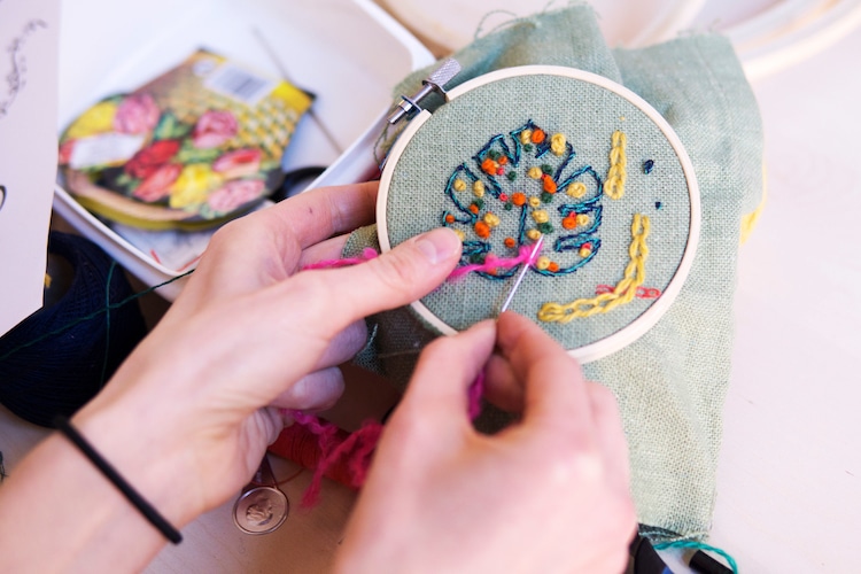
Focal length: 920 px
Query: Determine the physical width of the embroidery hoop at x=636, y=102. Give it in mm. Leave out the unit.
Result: 128
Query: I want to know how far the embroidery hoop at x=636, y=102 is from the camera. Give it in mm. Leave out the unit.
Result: 394
